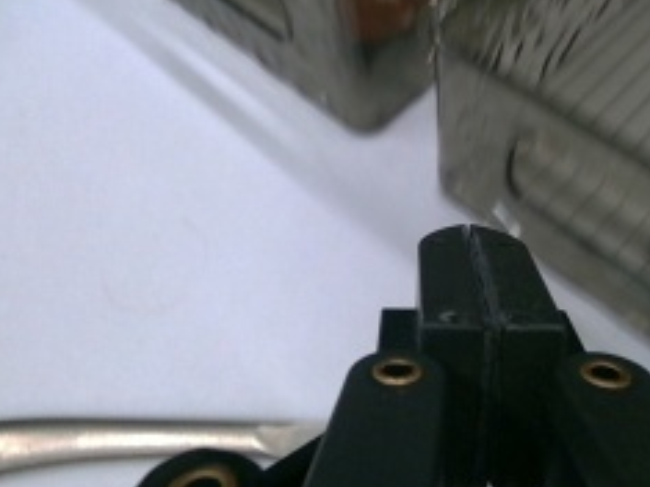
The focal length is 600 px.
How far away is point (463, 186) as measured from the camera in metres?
0.207

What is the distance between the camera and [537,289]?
0.258 ft

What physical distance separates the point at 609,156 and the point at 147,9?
0.246 m

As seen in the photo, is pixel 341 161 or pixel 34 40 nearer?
pixel 341 161

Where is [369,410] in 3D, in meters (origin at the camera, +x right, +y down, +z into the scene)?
(0.005, 0.017, 0.063)

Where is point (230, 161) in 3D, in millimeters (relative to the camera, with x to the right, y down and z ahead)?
(-37, -33, 249)

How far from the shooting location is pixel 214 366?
0.679ft

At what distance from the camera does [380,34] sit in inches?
8.18

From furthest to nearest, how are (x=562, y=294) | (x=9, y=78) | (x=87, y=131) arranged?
(x=9, y=78) → (x=87, y=131) → (x=562, y=294)

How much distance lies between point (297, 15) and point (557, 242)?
118 millimetres

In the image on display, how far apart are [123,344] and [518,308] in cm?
17.3

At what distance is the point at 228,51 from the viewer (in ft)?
0.924

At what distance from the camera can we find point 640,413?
59 mm

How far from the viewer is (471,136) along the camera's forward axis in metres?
0.182

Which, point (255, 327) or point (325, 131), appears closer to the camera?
point (255, 327)

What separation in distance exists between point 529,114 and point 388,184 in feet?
0.274

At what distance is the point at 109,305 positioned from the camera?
0.742 ft

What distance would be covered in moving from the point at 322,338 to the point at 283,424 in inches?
1.18

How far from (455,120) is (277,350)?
0.095 metres

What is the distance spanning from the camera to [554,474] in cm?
6.9

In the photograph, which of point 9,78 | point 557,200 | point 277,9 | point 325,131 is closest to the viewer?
point 557,200

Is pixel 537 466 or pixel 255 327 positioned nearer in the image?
pixel 537 466

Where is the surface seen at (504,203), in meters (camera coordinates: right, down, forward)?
(0.060, -0.013, 0.193)
